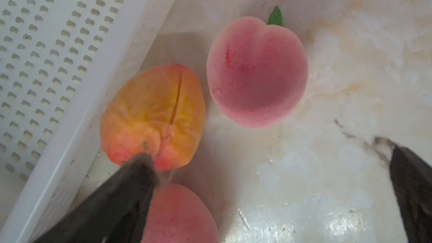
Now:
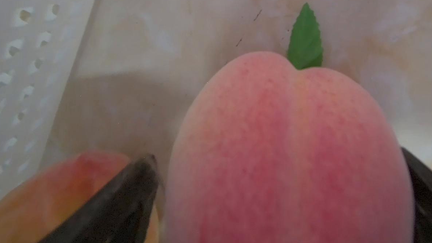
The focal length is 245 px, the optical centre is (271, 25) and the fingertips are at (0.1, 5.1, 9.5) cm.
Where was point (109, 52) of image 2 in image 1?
[180, 21]
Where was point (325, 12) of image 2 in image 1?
[298, 4]
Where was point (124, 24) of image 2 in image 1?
[191, 6]
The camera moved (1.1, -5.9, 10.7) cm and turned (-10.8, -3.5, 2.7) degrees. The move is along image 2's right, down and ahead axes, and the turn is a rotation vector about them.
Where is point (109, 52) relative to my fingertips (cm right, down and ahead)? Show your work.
Same point in image 1: (180, 21)
Lens distortion: small
Without the rotation = (180, 21) rotated by (10.8, 3.5, -2.7) degrees = (194, -21)
Shift in x = 194 − 109 = 85 px
Pixels from centre = 194 − 271 = -77 px
Depth = (focal length × move right − pixels from centre × move ahead) ÷ shift = (245 × 1.1 − (-77) × 10.7) ÷ 85 = (269.5 − (-823.9)) ÷ 85 = 1093.4 ÷ 85 = 12.9 cm
Right of the camera = (x − centre x) × depth ÷ focal length = (109 − 271) × 12.9 ÷ 245 = -8.5 cm
Down from the camera = (y − centre y) × depth ÷ focal length = (52 − 25) × 12.9 ÷ 245 = 1.4 cm
From the fingertips = (right, down, depth) − fingertips = (-8.5, 1.4, 12.9) − (0.1, 5.1, 9.5) = (-8.6, -3.7, 3.4) cm
Would closing now pinch that exact spot? no
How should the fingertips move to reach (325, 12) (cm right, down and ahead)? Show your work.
Same point in image 1: (298, 4)
Lens distortion: small
Without the rotation = (298, 4) rotated by (10.8, 3.5, -2.7) degrees = (312, -46)
Shift in y = -46 − 12 = -58 px
Pixels from centre = -46 − 25 = -71 px
Depth = (focal length × move down − pixels from centre × move ahead) ÷ shift = (245 × (-5.9) − (-71) × 10.7) ÷ (-58) = (-1445.5 − (-759.7)) ÷ (-58) = -685.8 ÷ (-58) = 11.8 cm
Right of the camera = (x − centre x) × depth ÷ focal length = (325 − 271) × 11.8 ÷ 245 = 2.6 cm
Down from the camera = (y − centre y) × depth ÷ focal length = (12 − 25) × 11.8 ÷ 245 = -0.6 cm
From the fingertips = (right, down, depth) − fingertips = (2.6, -0.6, 11.8) − (0.1, 5.1, 9.5) = (2.5, -5.7, 2.3) cm
Would closing now pinch that exact spot? no
